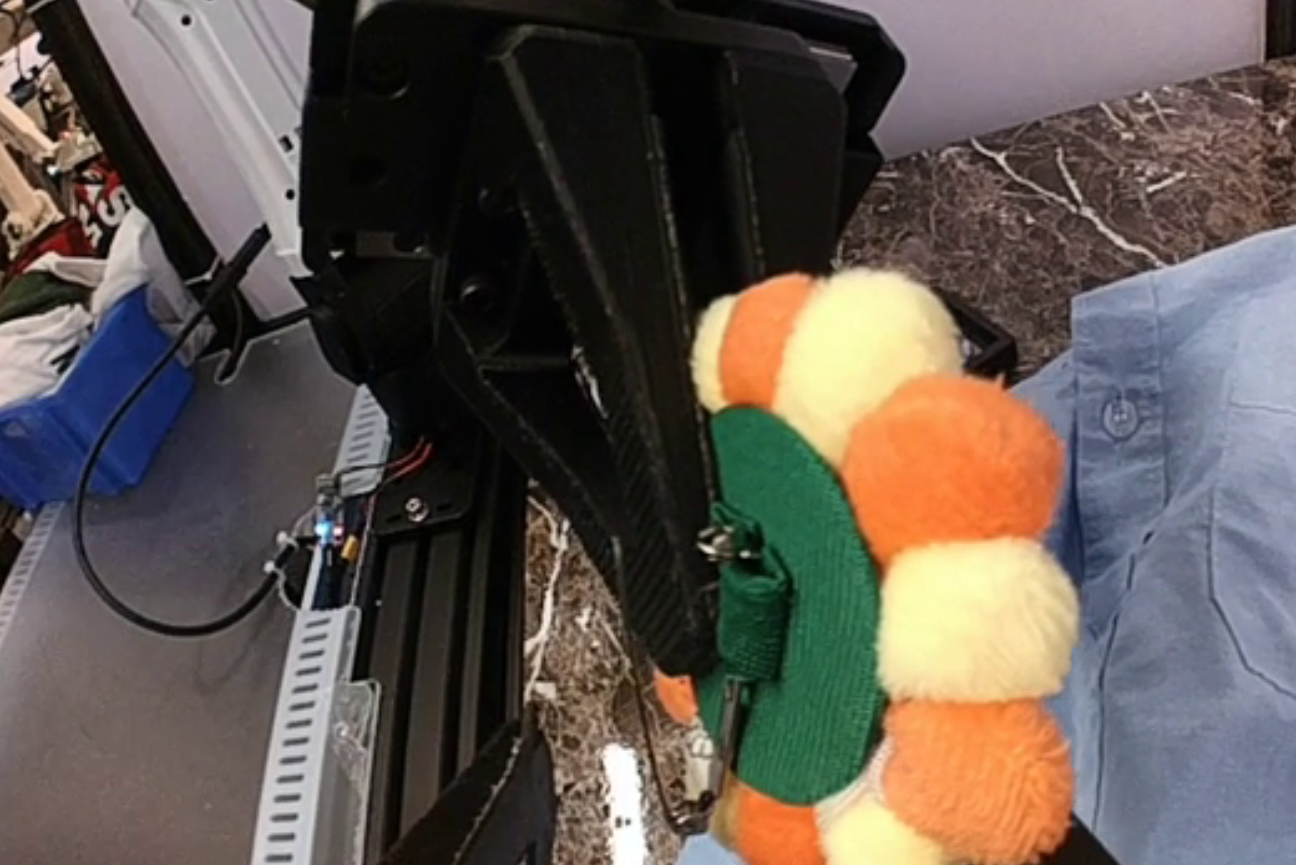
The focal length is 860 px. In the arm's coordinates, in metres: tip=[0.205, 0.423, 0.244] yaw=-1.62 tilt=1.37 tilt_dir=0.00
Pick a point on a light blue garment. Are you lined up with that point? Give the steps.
Light blue garment: at (1284, 509)
Where the gripper would land, going straight down: (752, 763)
Offset right in the picture ≈ 0.129 m
Offset up in the picture ≈ 0.085 m
Picture right, in the arm's axes = (cos(yaw), sin(yaw)) = (cos(-1.62), sin(-1.62)) = (-0.049, -0.999)
Picture up, in the arm's axes = (-sin(yaw), cos(yaw)) = (0.999, -0.049)
Move = offset right × picture right + offset up × picture up = 0.129 × (-0.049, -0.999) + 0.085 × (0.999, -0.049) = (0.079, -0.133) m
Goal = tip + move = (0.205, 0.423) + (0.079, -0.133) = (0.284, 0.290) m
Distance to move = √(0.079² + (-0.133)²) = 0.155 m
Lined up (within 0.02 m)? 0.155 ≥ 0.02, so no
